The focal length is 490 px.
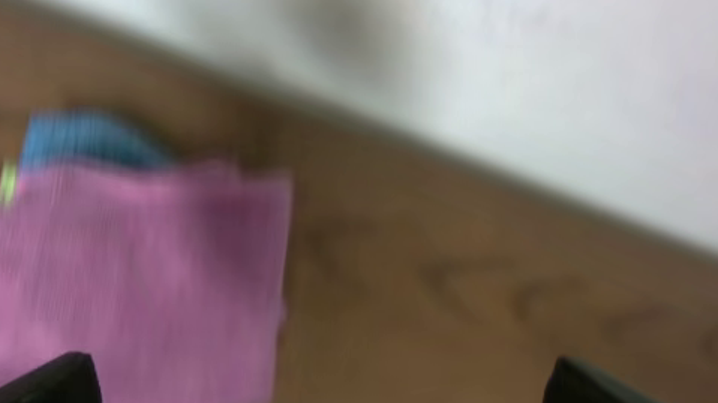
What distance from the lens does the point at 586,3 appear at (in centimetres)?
31.1

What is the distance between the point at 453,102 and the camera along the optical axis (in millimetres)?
421

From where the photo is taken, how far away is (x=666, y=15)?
1.016 ft

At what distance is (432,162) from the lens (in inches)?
17.46

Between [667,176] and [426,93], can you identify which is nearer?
[426,93]

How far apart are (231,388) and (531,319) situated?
29.7 centimetres

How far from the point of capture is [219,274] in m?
0.258

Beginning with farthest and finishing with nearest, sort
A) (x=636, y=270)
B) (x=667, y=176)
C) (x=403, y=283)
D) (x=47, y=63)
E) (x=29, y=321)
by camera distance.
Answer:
(x=636, y=270) → (x=667, y=176) → (x=403, y=283) → (x=47, y=63) → (x=29, y=321)

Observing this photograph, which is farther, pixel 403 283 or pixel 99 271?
pixel 403 283

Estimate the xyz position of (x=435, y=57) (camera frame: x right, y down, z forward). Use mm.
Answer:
(57, -109, 376)

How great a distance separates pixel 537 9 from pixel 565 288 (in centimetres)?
26.7

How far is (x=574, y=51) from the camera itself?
34.8 cm

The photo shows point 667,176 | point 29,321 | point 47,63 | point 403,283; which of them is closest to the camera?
point 29,321

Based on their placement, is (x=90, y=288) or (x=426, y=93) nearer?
(x=90, y=288)

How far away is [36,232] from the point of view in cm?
23.2

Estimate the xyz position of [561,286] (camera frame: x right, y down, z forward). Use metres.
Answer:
(0.188, 0.080, 0.472)

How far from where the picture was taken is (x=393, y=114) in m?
0.441

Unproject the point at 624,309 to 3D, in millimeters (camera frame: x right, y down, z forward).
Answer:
(259, 106, 497)

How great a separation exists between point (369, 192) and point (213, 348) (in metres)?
0.199

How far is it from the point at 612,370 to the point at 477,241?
7.24 inches

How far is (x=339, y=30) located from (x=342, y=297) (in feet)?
0.669

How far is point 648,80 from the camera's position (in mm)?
362

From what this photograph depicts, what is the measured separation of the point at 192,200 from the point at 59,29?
0.662ft
